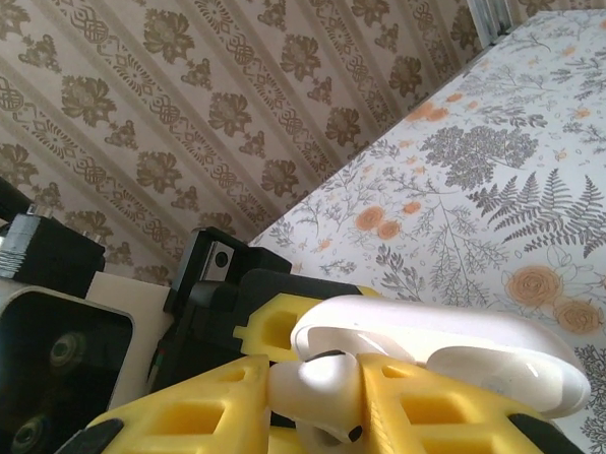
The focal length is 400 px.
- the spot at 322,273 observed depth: 483mm
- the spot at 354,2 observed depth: 606mm
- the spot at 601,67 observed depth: 453mm
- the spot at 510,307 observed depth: 324mm
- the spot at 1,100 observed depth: 508mm
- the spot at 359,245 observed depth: 480mm
